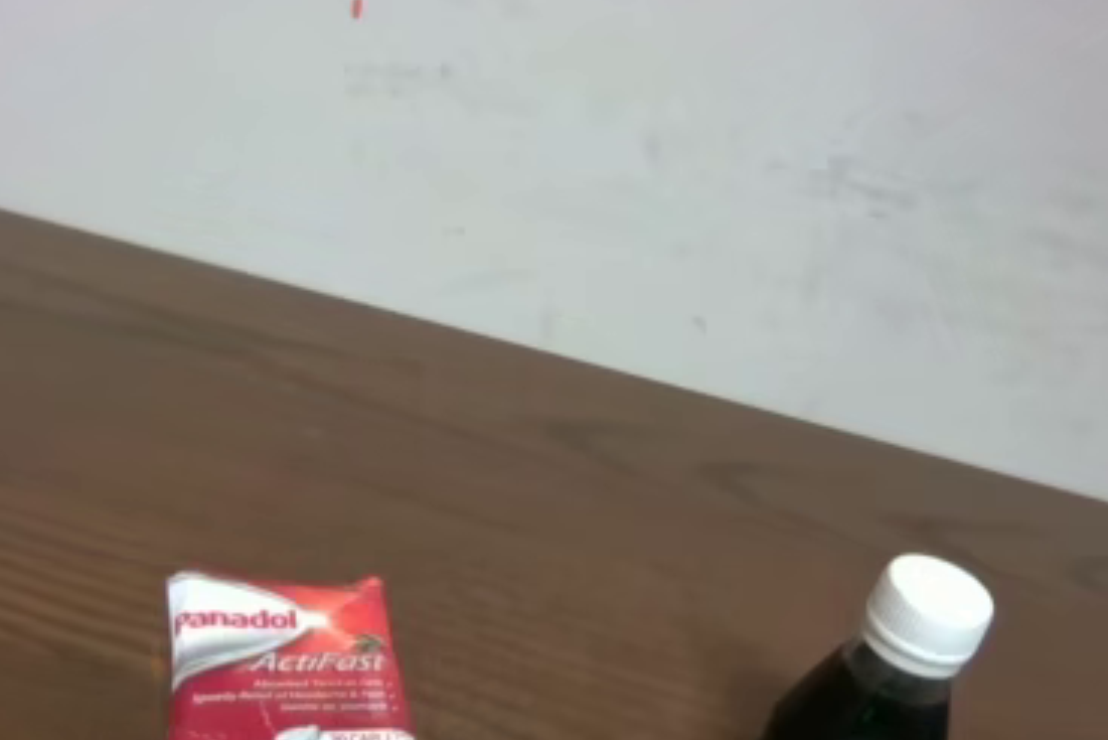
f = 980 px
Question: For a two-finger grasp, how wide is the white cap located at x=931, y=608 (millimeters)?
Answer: My estimate is 30 millimeters.

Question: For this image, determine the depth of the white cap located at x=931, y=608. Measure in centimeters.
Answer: About 25.5 centimeters from the camera.

